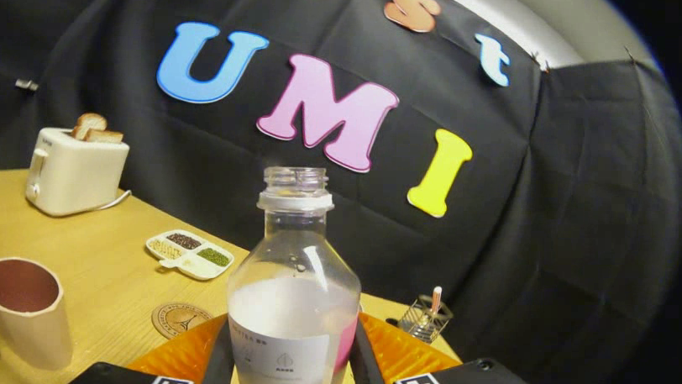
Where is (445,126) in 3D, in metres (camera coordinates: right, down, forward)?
(0.349, -0.244, 0.839)

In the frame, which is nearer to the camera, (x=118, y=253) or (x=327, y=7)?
(x=118, y=253)

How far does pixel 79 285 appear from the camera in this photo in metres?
0.22

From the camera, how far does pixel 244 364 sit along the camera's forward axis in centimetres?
9.4

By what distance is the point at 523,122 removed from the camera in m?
0.92

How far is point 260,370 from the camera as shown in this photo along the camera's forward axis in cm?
9.0

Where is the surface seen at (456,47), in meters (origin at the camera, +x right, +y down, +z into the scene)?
(0.463, -0.620, 0.843)

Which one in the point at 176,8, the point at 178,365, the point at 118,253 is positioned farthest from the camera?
the point at 176,8

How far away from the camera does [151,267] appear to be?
361 millimetres

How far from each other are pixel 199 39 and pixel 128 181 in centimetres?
57.1

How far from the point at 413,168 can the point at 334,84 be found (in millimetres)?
371

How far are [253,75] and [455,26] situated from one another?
831 mm

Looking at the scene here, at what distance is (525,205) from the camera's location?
0.86m

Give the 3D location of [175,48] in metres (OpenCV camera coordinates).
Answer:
(-0.501, -0.545, 0.653)

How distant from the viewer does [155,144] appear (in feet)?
2.21

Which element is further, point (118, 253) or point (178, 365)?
point (118, 253)

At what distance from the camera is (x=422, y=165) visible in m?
0.83

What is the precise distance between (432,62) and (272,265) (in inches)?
38.17

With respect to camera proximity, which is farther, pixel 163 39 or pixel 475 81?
pixel 475 81

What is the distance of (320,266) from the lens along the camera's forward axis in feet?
0.34

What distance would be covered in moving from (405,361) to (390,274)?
79.3cm

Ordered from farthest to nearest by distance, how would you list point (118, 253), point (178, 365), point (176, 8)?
point (176, 8)
point (118, 253)
point (178, 365)

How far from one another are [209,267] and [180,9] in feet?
3.21
